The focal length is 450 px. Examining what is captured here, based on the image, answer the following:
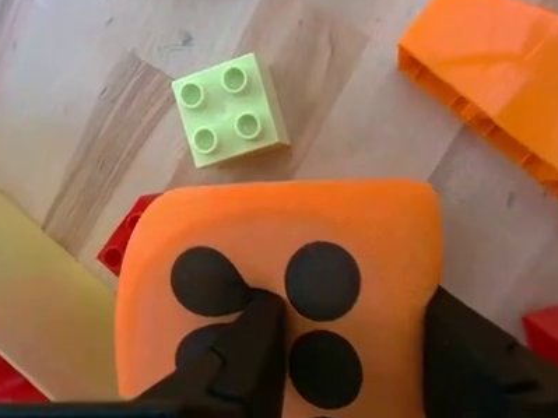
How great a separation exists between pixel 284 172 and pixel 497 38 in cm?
7.6

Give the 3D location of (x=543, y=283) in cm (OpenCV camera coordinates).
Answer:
(8.3, 2.3, 13.7)

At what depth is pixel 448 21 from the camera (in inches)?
4.30

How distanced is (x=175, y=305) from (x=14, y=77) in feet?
0.45

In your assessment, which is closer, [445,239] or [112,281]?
[445,239]

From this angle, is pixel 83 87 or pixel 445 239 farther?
pixel 83 87

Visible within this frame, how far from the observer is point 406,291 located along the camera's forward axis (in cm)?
8.9

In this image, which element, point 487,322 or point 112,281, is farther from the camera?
point 112,281

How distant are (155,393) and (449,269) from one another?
0.364 feet

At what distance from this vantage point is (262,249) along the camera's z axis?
0.308 ft

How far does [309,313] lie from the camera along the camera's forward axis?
9.2 centimetres

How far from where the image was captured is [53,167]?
181mm

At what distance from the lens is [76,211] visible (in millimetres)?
181

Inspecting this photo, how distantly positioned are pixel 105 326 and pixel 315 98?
0.347ft

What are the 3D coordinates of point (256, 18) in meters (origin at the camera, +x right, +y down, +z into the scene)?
(-0.007, -0.063, 0.152)

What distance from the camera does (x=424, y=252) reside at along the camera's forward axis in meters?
0.09

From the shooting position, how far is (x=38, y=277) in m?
0.16

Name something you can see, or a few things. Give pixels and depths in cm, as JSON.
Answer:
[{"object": "orange foam die", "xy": [277, 271], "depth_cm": 9.3}]
